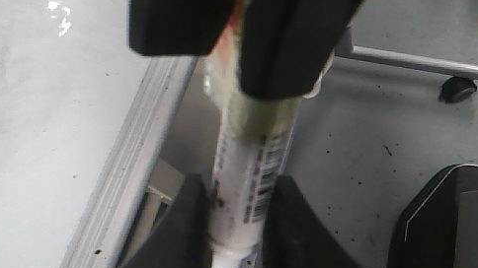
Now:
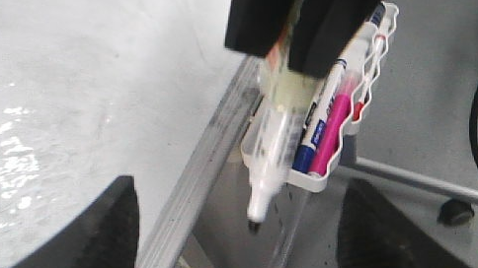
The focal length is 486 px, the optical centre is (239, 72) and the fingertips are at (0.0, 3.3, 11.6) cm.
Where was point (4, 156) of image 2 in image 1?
out of view
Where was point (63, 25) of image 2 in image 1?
out of view
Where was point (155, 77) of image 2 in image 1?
out of view
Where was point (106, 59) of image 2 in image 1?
out of view
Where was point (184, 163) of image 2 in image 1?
[130, 97]
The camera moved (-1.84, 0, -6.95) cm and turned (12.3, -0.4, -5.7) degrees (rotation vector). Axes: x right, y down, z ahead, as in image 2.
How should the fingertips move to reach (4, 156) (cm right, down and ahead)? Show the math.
In image 1: out of view, so can't triangulate
Depth ≈ 23.1 cm
Right of the camera = (x − centre x) × depth / focal length = (4 − 239) × 23.1 / 486 = -11.2 cm
Down from the camera = (y − centre y) × depth / focal length = (156 − 72) × 23.1 / 486 = 4.0 cm
From the fingertips = (right, down, depth) − fingertips = (-11.2, 4.0, 23.1) − (0.0, 3.3, 11.6) = (-11.2, 0.7, 11.5) cm
Between the fingers? no
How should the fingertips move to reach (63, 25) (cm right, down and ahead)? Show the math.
In image 1: out of view, so can't triangulate
Depth ≈ 26.3 cm
Right of the camera = (x − centre x) × depth / focal length = (63 − 239) × 26.3 / 486 = -9.5 cm
Down from the camera = (y − centre y) × depth / focal length = (25 − 72) × 26.3 / 486 = -2.5 cm
From the fingertips = (right, down, depth) − fingertips = (-9.5, -2.5, 26.3) − (0.0, 3.3, 11.6) = (-9.5, -5.8, 14.7) cm
Between the fingers? no
